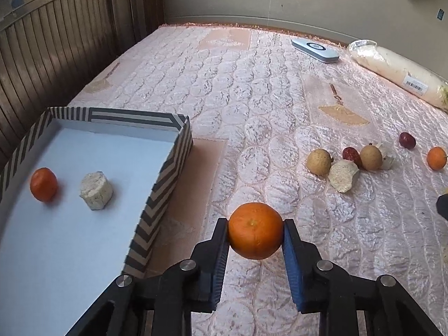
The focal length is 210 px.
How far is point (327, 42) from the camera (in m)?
0.45
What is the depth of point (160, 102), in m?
0.24
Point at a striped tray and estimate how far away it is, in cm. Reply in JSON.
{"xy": [76, 140], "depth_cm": 18.9}
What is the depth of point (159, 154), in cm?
18.9
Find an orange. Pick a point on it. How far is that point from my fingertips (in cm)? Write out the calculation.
Where the fingertips would meet: pixel (253, 231), depth ~ 13.1 cm
Orange: pixel (256, 227), depth ~ 10.4 cm
Forward = object depth - fingertip depth = 10.4 - 13.1 = -2.7 cm
Right of the fingertips ~ 0.1 cm
Down from the fingertips ~ -0.9 cm
Total distance = sqrt(forward**2 + right**2 + down**2) = sqrt((-2.7)**2 + 0.1**2 + (-0.9)**2) = 2.8 cm
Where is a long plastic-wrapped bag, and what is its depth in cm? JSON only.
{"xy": [423, 83], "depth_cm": 31.7}
